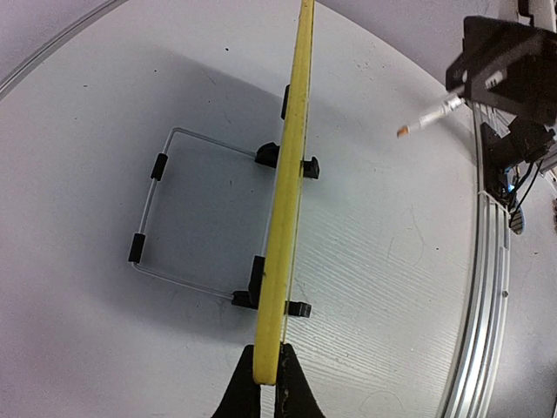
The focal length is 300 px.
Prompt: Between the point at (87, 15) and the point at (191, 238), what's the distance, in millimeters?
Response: 423 mm

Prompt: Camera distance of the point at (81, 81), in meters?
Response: 0.307 m

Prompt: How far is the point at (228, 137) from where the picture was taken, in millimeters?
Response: 335 mm

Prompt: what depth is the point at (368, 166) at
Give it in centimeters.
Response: 38.2 cm

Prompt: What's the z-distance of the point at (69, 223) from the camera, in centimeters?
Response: 24.5 cm

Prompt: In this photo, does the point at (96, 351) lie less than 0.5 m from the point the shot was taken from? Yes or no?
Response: yes

